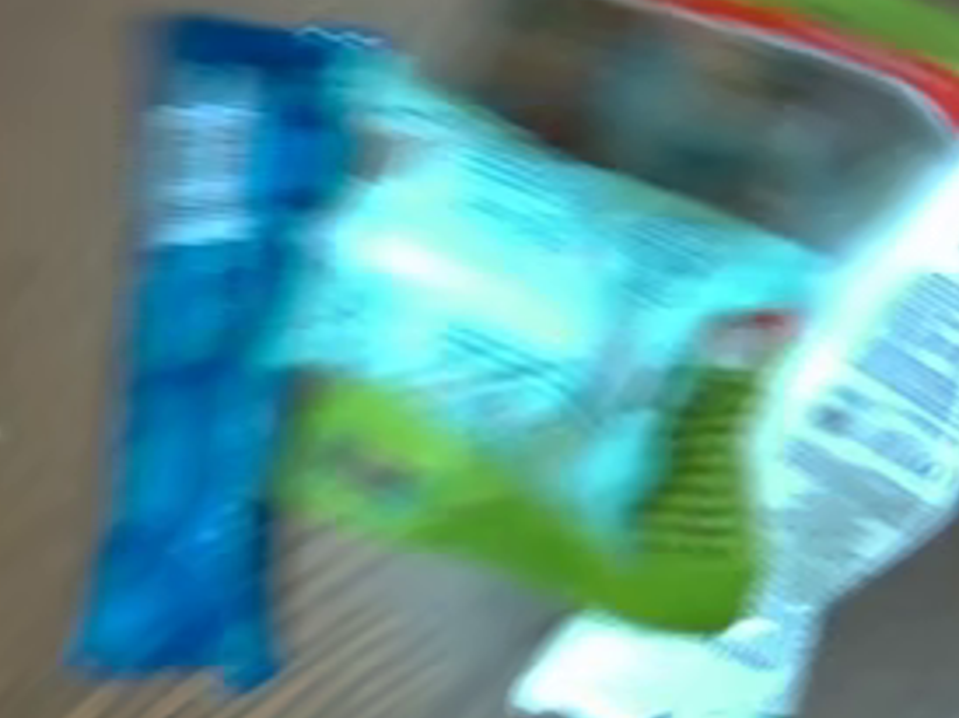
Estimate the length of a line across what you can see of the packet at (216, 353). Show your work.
Actual span ≈ 18.5 cm
Edges: (175, 668), (259, 26)
Apparent span = √((259 − 175)² + (668 − 26)²) = 647 px
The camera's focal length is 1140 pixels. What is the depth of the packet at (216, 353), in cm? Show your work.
Distance = focal length × actual span / apparent span = 1140 × 18.5 / 647 = 32.6 cm
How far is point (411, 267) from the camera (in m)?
0.28
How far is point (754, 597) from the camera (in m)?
0.25
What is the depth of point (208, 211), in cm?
31.3
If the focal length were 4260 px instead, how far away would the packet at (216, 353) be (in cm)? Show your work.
Distance = focal length × actual span / apparent span = 4260 × 18.5 / 647 = 121.8 cm
